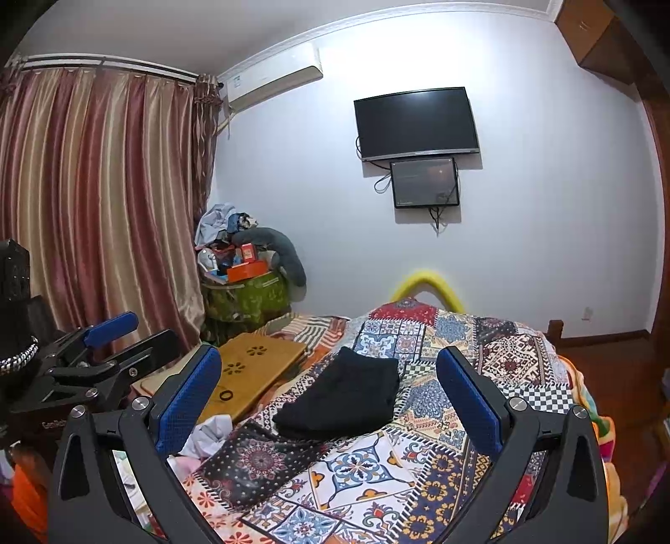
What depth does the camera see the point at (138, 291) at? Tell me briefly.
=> The point at (138, 291) lies at roughly 1.33 metres from the camera.
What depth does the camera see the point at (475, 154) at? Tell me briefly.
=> The point at (475, 154) lies at roughly 1.24 metres from the camera.
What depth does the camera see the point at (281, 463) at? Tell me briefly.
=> The point at (281, 463) lies at roughly 0.42 metres from the camera.
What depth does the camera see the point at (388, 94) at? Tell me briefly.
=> The point at (388, 94) lies at roughly 1.30 metres from the camera.
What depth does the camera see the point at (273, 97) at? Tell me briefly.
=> The point at (273, 97) lies at roughly 1.69 metres from the camera.
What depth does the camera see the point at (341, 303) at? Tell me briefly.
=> The point at (341, 303) lies at roughly 1.87 metres from the camera.
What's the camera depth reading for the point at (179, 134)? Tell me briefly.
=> Along the camera's viewing axis, the point at (179, 134) is 1.65 metres out.
